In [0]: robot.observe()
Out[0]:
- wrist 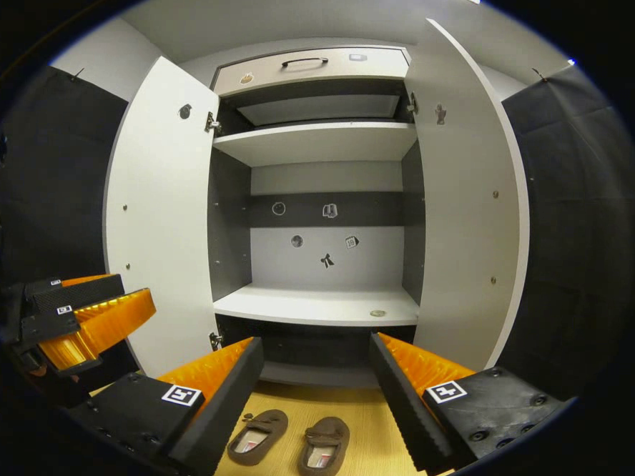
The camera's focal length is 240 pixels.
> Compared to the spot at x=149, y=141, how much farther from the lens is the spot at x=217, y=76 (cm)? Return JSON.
{"result_cm": 15.0}
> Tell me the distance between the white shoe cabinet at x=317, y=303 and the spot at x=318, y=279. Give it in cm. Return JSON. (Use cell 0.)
{"result_cm": 17.9}
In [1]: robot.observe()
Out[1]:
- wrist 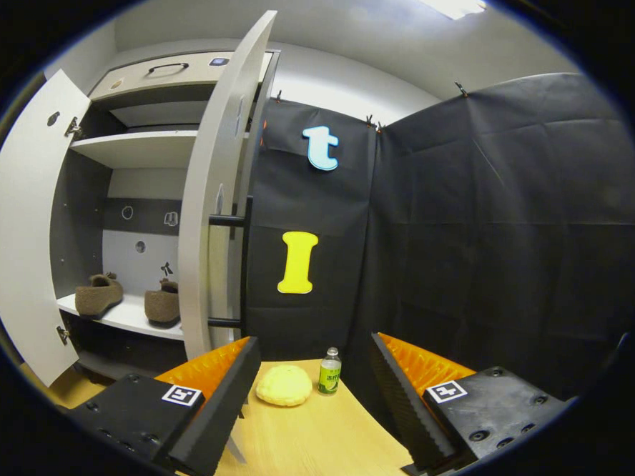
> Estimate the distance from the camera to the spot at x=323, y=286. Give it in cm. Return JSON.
{"result_cm": 112.5}
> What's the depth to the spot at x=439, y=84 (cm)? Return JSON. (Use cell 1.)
{"result_cm": 145.5}
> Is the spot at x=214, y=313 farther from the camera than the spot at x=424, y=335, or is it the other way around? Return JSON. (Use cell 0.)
{"result": "spot at x=214, y=313"}
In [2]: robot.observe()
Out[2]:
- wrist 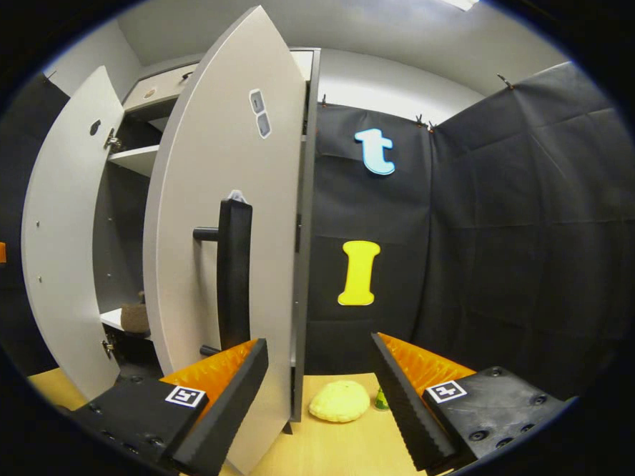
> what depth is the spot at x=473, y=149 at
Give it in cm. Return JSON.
{"result_cm": 70.1}
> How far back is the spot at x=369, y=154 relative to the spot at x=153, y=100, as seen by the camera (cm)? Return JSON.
{"result_cm": 66.8}
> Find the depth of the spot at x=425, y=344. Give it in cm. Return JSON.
{"result_cm": 90.4}
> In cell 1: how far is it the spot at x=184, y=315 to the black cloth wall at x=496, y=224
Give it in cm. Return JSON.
{"result_cm": 76.6}
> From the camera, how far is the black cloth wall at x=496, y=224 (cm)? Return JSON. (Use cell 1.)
{"result_cm": 53.3}
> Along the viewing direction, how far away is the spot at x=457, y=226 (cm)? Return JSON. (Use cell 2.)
{"result_cm": 83.2}
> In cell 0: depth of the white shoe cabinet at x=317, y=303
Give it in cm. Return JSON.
{"result_cm": 52.7}
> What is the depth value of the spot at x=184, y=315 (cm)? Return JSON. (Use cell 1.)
{"result_cm": 13.5}
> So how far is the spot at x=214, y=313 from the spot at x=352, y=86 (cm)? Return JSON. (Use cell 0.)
{"result_cm": 72.0}
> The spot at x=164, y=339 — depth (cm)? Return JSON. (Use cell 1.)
{"result_cm": 55.1}
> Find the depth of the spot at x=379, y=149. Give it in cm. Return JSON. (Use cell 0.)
{"result_cm": 57.2}
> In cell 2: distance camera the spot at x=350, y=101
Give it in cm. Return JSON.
{"result_cm": 105.9}
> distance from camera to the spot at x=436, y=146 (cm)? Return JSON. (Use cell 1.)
{"result_cm": 76.0}
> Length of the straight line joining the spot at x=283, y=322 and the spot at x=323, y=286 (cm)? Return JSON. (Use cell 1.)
{"result_cm": 29.7}
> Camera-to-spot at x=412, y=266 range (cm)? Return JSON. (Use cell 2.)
{"result_cm": 102.6}
